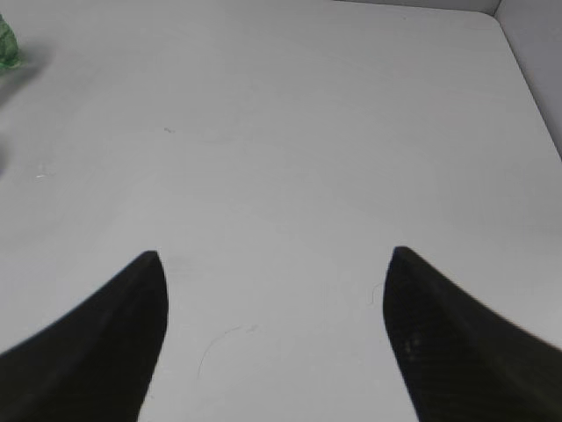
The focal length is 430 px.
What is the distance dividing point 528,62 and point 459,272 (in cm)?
31.3

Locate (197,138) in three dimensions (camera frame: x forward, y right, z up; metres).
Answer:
(0.439, -0.087, 0.058)

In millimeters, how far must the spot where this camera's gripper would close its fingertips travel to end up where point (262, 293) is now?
224

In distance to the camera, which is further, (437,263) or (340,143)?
(340,143)

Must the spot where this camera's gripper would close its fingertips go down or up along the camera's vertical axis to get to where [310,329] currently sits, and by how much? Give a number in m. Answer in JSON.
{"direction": "down", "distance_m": 0.075}

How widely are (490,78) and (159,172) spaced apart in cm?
39.4

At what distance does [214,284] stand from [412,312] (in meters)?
0.259

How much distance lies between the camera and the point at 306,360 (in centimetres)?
30.9

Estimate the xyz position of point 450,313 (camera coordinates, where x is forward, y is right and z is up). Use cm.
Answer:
(8.5, 3.3, -2.3)

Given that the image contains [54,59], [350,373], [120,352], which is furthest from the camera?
[54,59]

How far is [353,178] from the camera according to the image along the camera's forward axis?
16.26 inches

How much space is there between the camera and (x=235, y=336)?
1.045 ft

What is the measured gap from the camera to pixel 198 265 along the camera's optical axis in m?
0.352

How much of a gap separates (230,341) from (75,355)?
25.7 centimetres

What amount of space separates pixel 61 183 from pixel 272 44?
0.297 meters

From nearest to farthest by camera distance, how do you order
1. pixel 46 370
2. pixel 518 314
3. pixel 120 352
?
pixel 46 370
pixel 120 352
pixel 518 314

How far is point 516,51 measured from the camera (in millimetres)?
548

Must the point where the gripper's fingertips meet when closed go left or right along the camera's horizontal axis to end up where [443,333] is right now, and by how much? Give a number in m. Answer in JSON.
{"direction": "right", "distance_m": 0.033}

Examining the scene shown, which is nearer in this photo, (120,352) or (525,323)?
(120,352)

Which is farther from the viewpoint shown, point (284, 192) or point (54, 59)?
point (54, 59)

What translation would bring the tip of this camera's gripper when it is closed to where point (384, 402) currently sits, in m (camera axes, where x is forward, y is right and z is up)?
(0.173, 0.070, -0.115)

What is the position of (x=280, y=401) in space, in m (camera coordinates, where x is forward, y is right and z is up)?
(0.293, -0.002, -0.139)

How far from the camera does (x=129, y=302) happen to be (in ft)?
0.307

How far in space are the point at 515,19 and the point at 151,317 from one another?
611 mm

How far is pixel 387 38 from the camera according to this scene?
0.557 metres

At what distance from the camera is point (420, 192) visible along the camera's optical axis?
1.328 feet

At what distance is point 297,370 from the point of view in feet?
1.001
